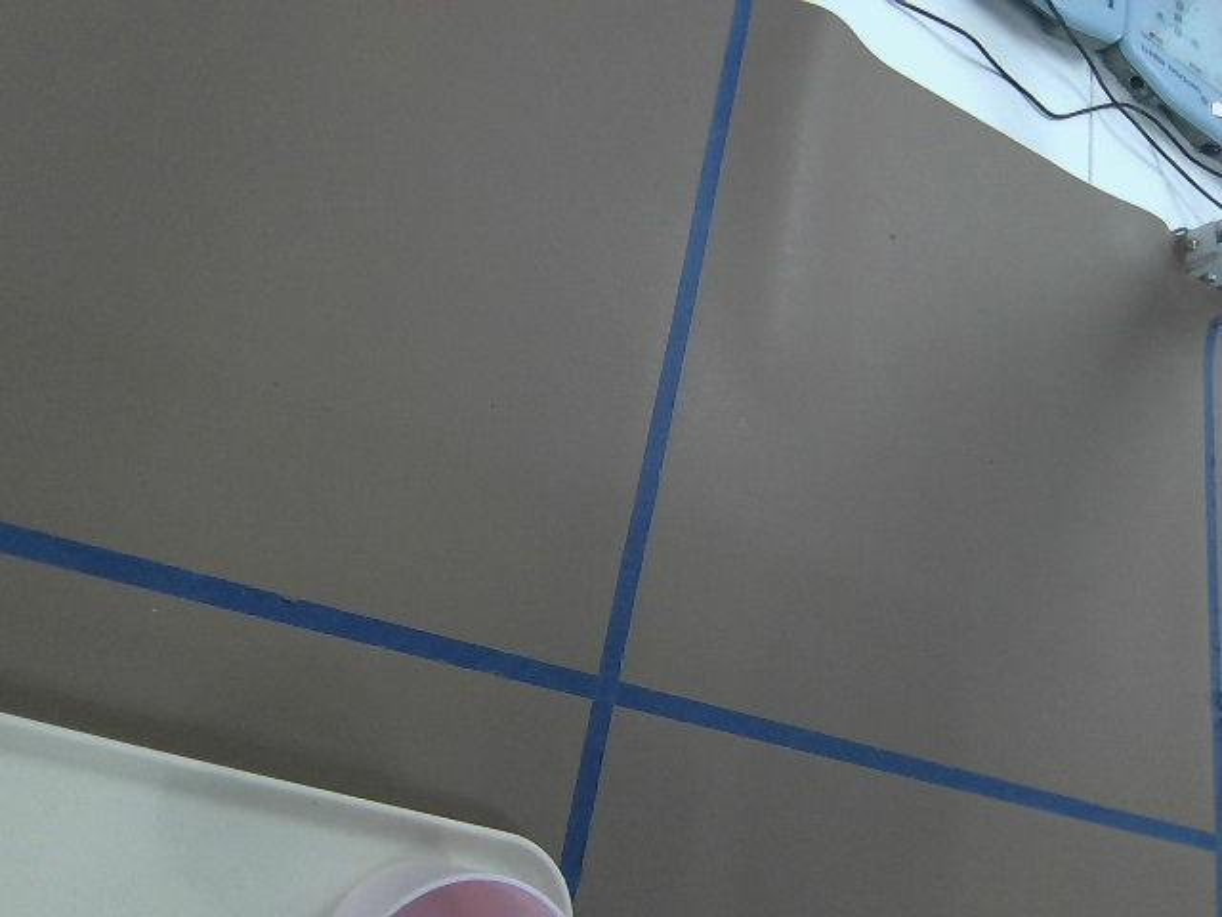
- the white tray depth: 287 mm
